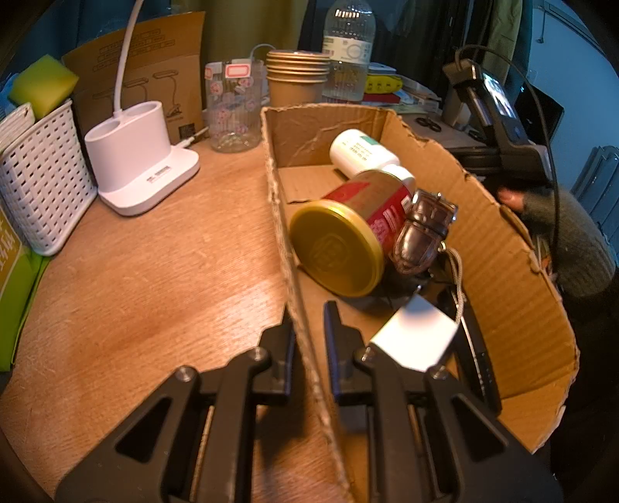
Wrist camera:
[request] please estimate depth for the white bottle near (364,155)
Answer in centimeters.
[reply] roughly 17.6 centimeters
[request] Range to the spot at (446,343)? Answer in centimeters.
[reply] roughly 9.9 centimeters
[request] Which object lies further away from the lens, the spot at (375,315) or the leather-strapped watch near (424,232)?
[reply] the spot at (375,315)
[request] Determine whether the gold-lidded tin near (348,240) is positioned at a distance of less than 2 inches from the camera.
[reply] no
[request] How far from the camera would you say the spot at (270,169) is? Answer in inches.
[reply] roughly 4.2 inches
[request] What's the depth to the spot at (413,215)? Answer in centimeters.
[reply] roughly 10.6 centimeters
